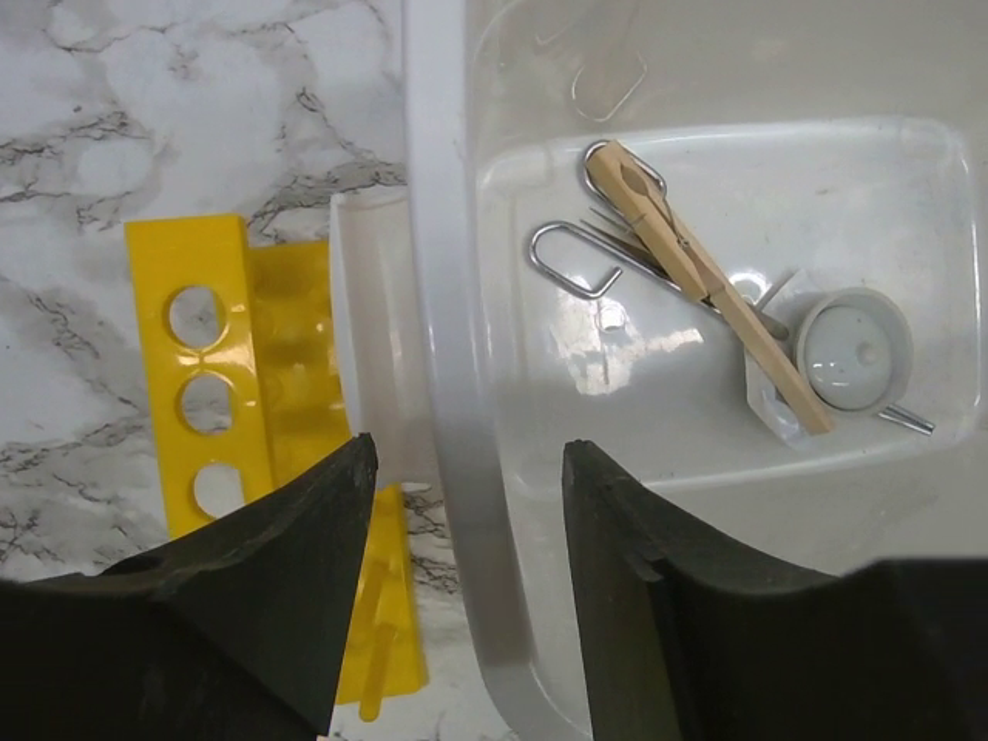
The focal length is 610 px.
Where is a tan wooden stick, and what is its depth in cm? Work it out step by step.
Position in the image: (710, 286)
Edges: (599, 151), (825, 433)
Apparent size = sqrt((825 - 599)^2 + (433 - 151)^2) = 361 px
Physical size: about 18.1 cm
Depth = focal length * physical size / apparent size = 610 * 18.1 / 361 = 30.6 cm
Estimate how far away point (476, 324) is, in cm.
13.5
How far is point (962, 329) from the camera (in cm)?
33.9
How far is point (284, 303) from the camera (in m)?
0.284
